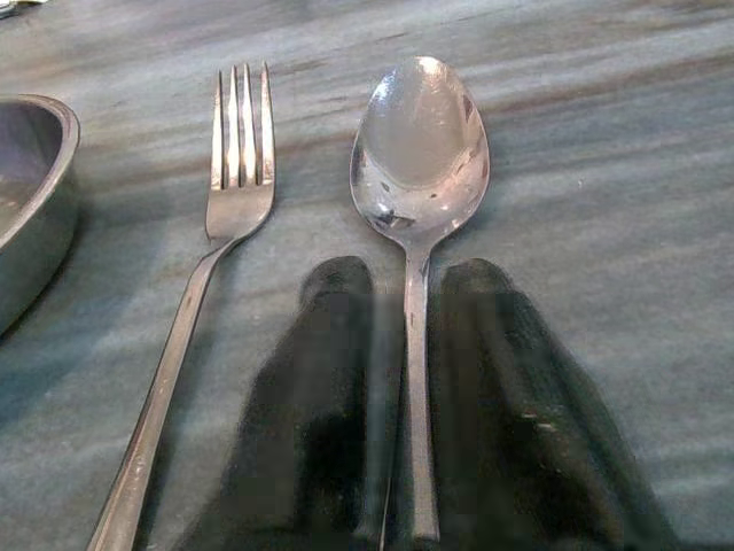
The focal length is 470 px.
1. Okay, how far behind pixel column 639, row 383 does pixel column 345, row 137 sit (inches)?
3.1 in.
2. Okay, how far behind pixel column 530, row 119 does pixel column 195, row 16 sit (inches)?
6.9 in.
3. Okay, how far behind pixel column 716, row 152 does pixel column 276, row 148 sit (inches)?
1.8 in.
4. At what distance from the camera does pixel column 208, row 304 appear (inches)?
4.7 in.
5. Tell me the distance between pixel column 530, row 119 and pixel column 208, row 304. [inches]
4.5 in.
6. Give me the direct distance from pixel column 276, row 148 to pixel column 716, row 152. [inches]
5.3 in.
